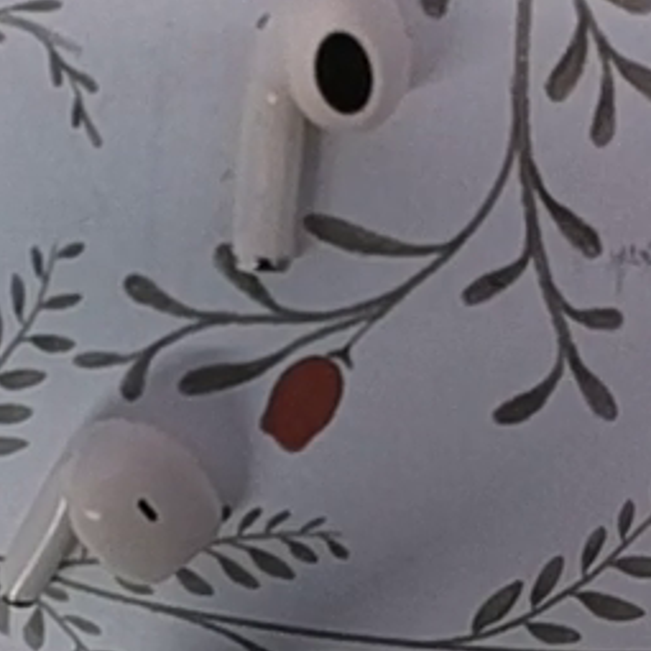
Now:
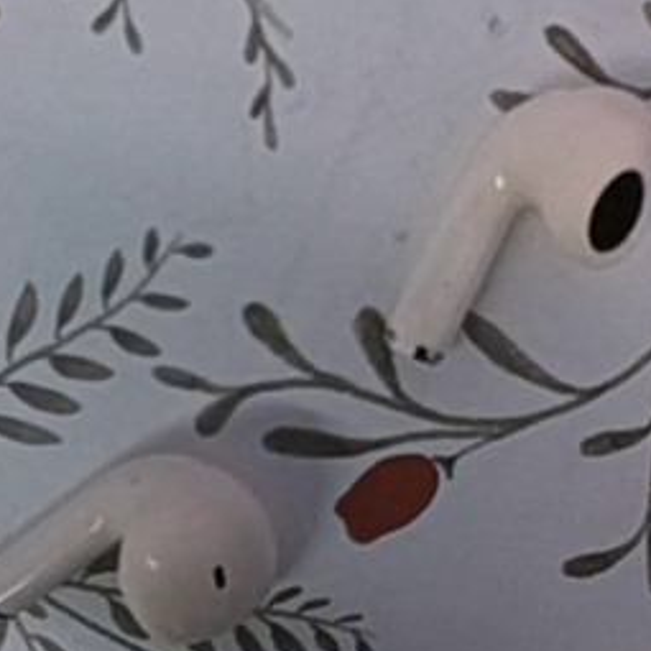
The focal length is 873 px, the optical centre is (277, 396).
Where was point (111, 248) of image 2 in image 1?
[9, 274]
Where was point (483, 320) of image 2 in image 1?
[324, 217]
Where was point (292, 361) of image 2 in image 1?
[177, 312]
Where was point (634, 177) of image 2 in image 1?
[342, 37]
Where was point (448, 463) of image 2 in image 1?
[343, 354]
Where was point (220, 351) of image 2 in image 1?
[119, 325]
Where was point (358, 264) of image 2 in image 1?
[200, 211]
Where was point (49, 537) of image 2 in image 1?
[36, 524]
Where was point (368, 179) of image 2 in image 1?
[183, 138]
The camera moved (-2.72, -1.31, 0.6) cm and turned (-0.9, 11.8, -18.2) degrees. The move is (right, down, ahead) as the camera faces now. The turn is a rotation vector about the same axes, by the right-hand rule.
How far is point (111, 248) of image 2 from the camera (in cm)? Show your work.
In image 1: (9, 274)
Lens distortion: too large to triangulate
Estimated depth ~ 8.2 cm
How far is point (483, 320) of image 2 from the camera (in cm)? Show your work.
In image 1: (324, 217)
Lens distortion: small
Corrected for the turn = (324, 217) rotated by (0.9, -11.8, 18.2) degrees = (203, 198)
Disparity in x = 203 - 483 = -280 px
Pixels from centre = 203 - 277 = -74 px
Depth = (focal length * move right - pixels from centre * move ahead) / disparity = (873 * (-2.72) - (-74) * 0.6) / (-280) = (-2374.56 - (-44.4)) / (-280) = -2330.16 / (-280) = 8.3 cm
